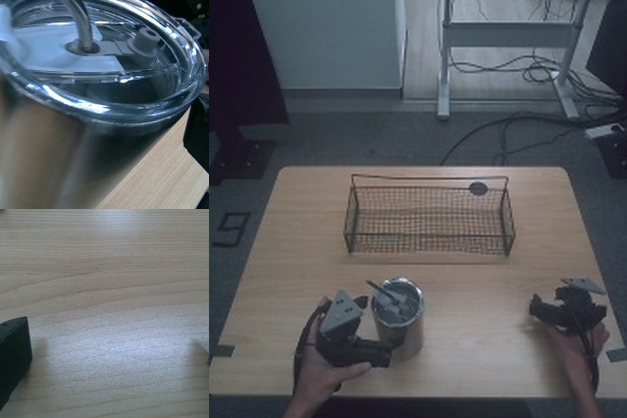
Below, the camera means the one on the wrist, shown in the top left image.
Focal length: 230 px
What's the depth of the straw near (x=72, y=4) in this frame (cm)? Digits only.
Answer: 7.9
What margin of depth does the point at (x=127, y=204) have over the tumbler near (x=71, y=135) (cm)? Digits only.
Answer: 14.5
Please report the distance between the lens and the point at (x=47, y=0). Answer in cm. Digits only.
Answer: 10.5
Judging from the image, how far is the straw near (x=72, y=4) from the tumbler near (x=71, y=135) (cm)? Digits only.
Answer: 4.5
Which of the point at (x=50, y=177) and the point at (x=102, y=10) is at the greater distance from the camera?
Answer: point at (x=102, y=10)
Depth to the point at (x=196, y=194), please. Answer in cm. Digits only.
Answer: 25.1
Straight-line distance, the point at (x=196, y=194) to the point at (x=107, y=121) (cm)? Digits only.
Answer: 21.7
